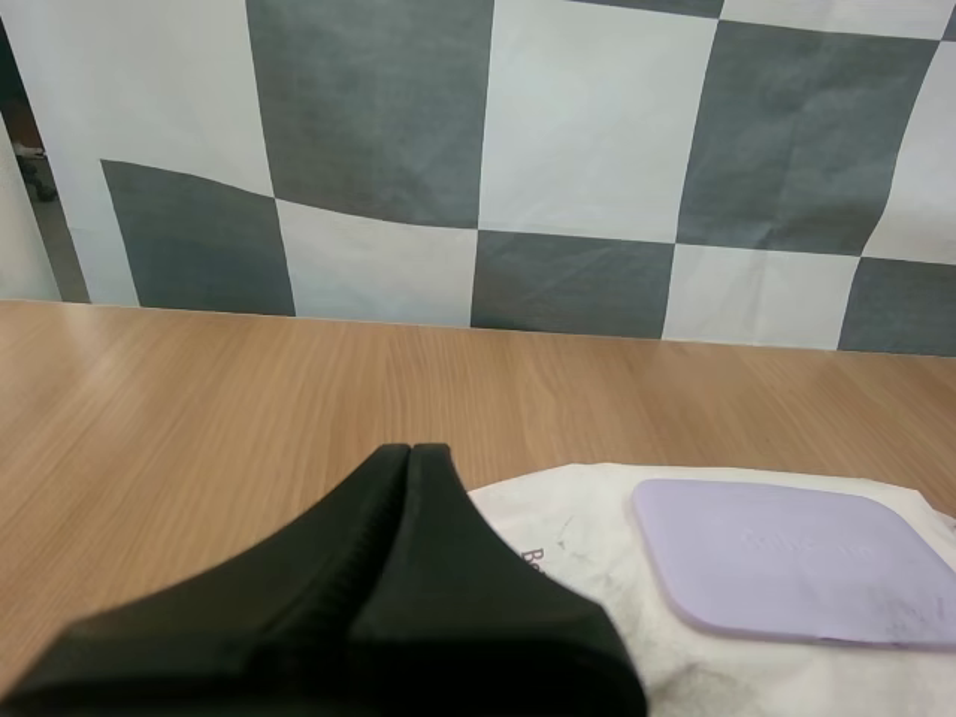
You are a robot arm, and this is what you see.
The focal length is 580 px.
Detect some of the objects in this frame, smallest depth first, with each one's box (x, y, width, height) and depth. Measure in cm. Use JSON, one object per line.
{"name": "purple plastic lid", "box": [633, 479, 323, 169], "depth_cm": 18.7}
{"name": "checkered cloth", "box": [0, 0, 956, 356], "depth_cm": 43.6}

